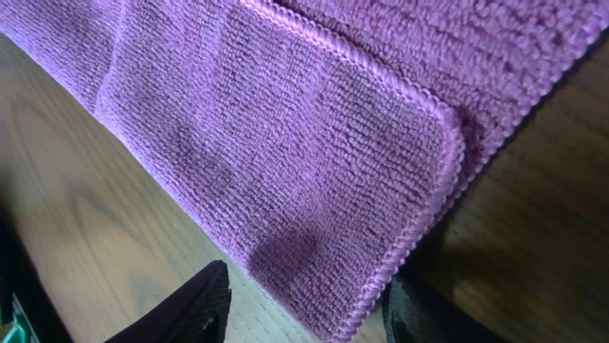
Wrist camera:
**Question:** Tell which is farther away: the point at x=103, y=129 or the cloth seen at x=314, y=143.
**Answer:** Between the point at x=103, y=129 and the cloth seen at x=314, y=143, the more distant from the lens is the point at x=103, y=129.

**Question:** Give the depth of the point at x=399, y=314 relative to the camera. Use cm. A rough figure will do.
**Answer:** From where the picture was taken, the point at x=399, y=314 is about 8 cm away.

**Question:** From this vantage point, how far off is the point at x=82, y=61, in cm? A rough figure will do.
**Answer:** The distance from the camera to the point at x=82, y=61 is 15 cm.

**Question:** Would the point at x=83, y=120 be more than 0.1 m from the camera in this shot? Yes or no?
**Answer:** yes

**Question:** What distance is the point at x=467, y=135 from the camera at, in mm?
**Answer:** The point at x=467, y=135 is at a depth of 75 mm.

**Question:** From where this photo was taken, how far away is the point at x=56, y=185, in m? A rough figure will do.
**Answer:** In camera coordinates, the point at x=56, y=185 has a depth of 0.24 m.

